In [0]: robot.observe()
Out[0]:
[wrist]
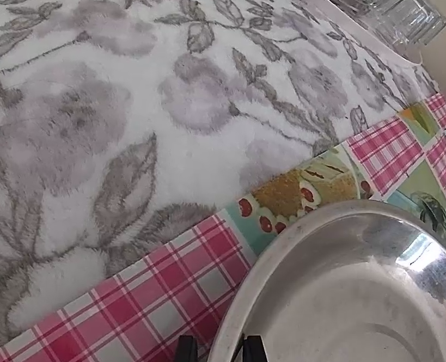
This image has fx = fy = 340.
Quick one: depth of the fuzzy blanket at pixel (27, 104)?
Approximately 0.139 m.
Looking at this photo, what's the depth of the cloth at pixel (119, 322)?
Approximately 0.111 m.
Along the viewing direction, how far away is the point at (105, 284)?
It's roughly 0.116 m from the lens.
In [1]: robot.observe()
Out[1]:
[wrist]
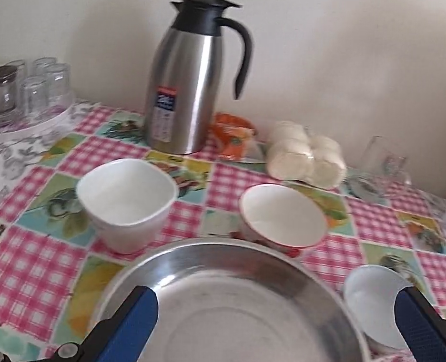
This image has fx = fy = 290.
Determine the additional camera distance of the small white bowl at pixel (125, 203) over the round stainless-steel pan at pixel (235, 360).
That's about 0.164 m.
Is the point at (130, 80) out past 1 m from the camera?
no
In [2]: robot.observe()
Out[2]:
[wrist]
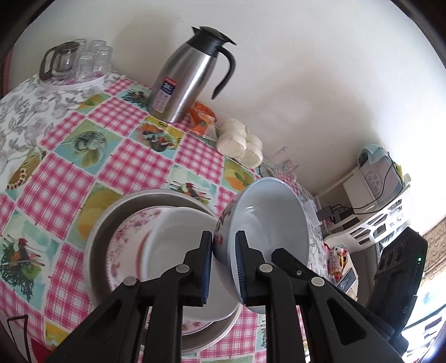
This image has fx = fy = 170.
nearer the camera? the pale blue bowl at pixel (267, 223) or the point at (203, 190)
The pale blue bowl at pixel (267, 223) is nearer the lens.
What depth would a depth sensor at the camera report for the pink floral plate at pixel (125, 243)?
It's roughly 0.191 m from the lens.
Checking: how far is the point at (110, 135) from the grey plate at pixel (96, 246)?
It comes to 0.252 m.
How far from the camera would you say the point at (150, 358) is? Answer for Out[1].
Roughly 0.202 m from the viewpoint.
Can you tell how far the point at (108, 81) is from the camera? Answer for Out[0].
Around 0.165 m.
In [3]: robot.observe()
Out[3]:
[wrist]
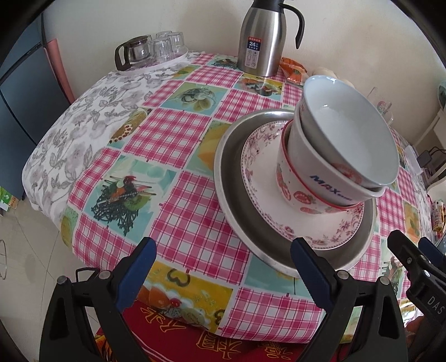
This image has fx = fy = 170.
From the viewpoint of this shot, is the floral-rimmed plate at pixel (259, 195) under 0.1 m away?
no
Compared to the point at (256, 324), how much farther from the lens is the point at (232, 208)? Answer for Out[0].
Close to 0.034 m.
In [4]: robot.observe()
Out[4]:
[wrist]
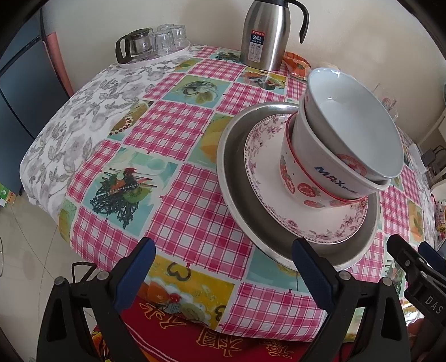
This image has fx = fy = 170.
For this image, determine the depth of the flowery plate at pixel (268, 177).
The depth is 0.197 m.
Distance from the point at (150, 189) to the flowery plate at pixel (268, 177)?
~0.151 m
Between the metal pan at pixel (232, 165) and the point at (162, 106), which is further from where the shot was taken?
The point at (162, 106), by depth.
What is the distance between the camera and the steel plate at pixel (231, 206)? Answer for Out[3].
0.156 m, roughly.
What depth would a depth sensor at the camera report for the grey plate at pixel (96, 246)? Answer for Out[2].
The camera is 0.150 m from the grey plate at pixel (96, 246).
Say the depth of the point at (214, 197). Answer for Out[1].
The camera is 0.439 m from the point at (214, 197).
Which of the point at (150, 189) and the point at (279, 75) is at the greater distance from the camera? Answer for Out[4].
The more distant is the point at (279, 75).
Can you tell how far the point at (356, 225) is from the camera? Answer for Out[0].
Estimated at 0.156 m.
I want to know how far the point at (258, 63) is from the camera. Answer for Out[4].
The camera is 0.398 m from the point at (258, 63).
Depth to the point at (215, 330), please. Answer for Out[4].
Estimated at 0.143 m.
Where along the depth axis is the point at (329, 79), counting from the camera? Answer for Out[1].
Depth: 0.578 m.
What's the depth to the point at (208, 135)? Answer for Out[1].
I'd estimate 0.609 m.
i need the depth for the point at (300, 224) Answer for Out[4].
Roughly 0.170 m.
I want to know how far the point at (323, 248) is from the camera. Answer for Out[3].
0.143 m or so.
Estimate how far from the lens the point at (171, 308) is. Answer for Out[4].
0.151 m, roughly.
